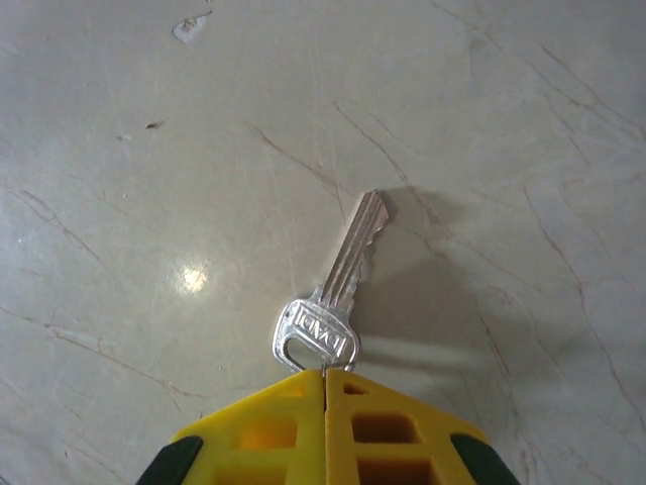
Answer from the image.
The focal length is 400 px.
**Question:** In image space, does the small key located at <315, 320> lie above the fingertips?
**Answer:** Yes.

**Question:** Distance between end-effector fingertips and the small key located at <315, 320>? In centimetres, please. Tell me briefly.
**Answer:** Close to 2.0 centimeters.

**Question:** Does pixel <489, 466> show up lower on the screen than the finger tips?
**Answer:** Yes.

